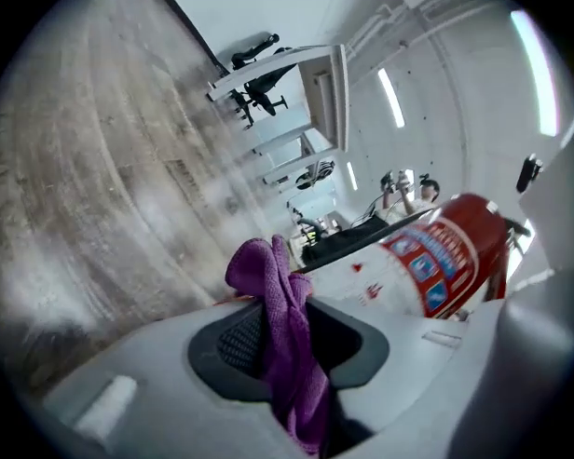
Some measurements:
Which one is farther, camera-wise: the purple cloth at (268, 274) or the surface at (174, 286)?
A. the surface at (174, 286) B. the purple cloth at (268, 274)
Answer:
A. the surface at (174, 286)
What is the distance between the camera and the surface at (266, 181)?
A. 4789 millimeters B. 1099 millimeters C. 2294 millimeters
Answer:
B. 1099 millimeters
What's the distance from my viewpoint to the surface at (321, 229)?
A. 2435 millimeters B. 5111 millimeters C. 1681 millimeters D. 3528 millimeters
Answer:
D. 3528 millimeters
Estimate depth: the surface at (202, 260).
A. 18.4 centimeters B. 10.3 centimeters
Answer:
A. 18.4 centimeters
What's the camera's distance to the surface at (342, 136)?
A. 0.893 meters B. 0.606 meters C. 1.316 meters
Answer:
A. 0.893 meters
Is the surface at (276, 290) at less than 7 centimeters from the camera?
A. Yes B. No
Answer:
B. No
